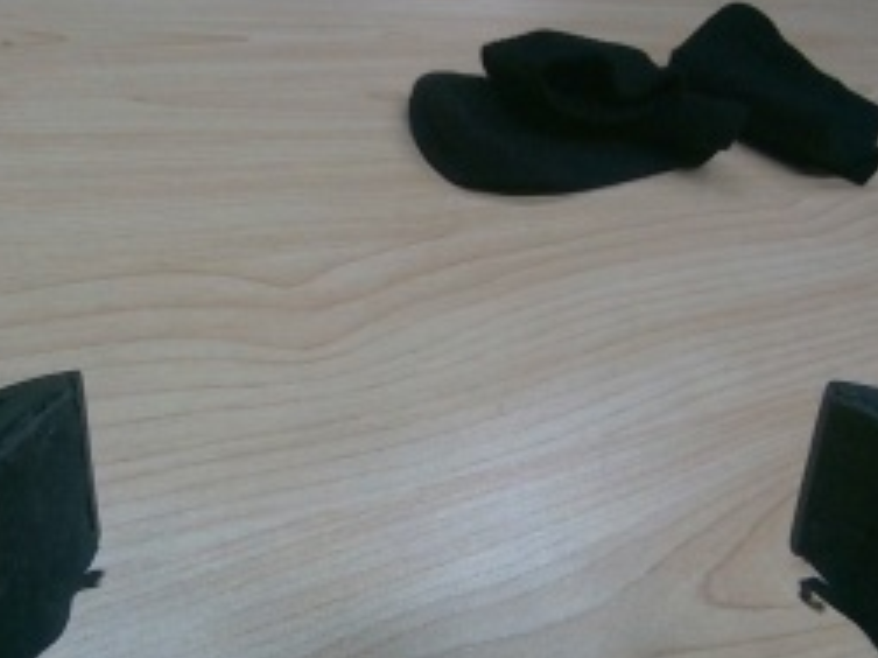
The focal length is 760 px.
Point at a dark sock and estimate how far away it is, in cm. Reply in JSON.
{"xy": [813, 127], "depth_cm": 31.8}
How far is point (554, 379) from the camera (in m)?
0.20
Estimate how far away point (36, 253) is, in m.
0.20
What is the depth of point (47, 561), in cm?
8.0
